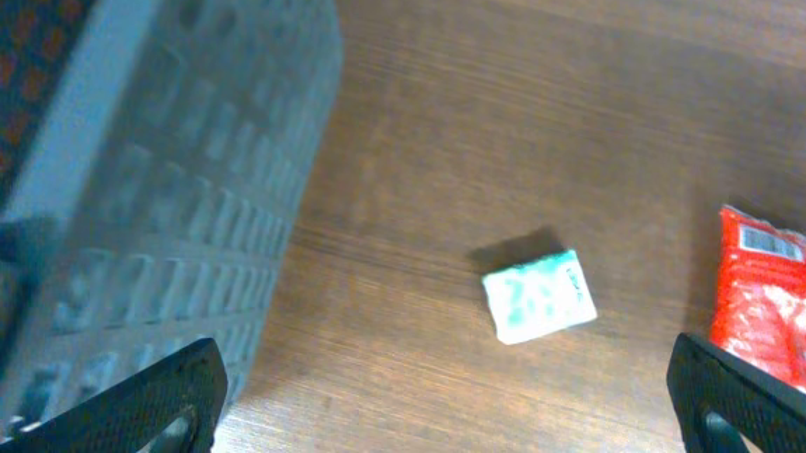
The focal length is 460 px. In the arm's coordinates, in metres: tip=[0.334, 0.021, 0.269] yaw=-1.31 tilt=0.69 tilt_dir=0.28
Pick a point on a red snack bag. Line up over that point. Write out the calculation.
Red snack bag: at (780, 321)
Going straight down, the gripper lands at: (453, 324)
Error right in the image ≈ 0.240 m
Error up in the image ≈ 0.004 m
Image right, in the arm's axes = (cos(yaw), sin(yaw)) = (cos(-1.31), sin(-1.31)) = (0.258, -0.966)
Image up, in the arm's axes = (-sin(yaw), cos(yaw)) = (0.966, 0.258)
Move = error right × image right + error up × image up = 0.240 × (0.258, -0.966) + 0.004 × (0.966, 0.258) = (0.066, -0.231) m
Target = tip + move = (0.334, 0.021) + (0.066, -0.231) = (0.400, -0.210) m
Distance to move = √(0.066² + (-0.231)²) = 0.240 m
Lined up before moving (within 0.02 m)? 0.240 ≥ 0.02, so no
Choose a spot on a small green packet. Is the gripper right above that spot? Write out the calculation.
Small green packet: at (537, 291)
Going straight down, the gripper lands at: (453, 324)
Error right in the image ≈ 0.064 m
Error up in the image ≈ 0.025 m
Image right, in the arm's axes = (cos(yaw), sin(yaw)) = (cos(-1.31), sin(-1.31)) = (0.258, -0.966)
Image up, in the arm's axes = (-sin(yaw), cos(yaw)) = (0.966, 0.258)
Move = error right × image right + error up × image up = 0.064 × (0.258, -0.966) + 0.025 × (0.966, 0.258) = (0.041, -0.055) m
Target = tip + move = (0.334, 0.021) + (0.041, -0.055) = (0.375, -0.034) m
Distance to move = √(0.041² + (-0.055)²) = 0.069 m
Lined up (within 0.02 m)? 0.069 ≥ 0.02, so no
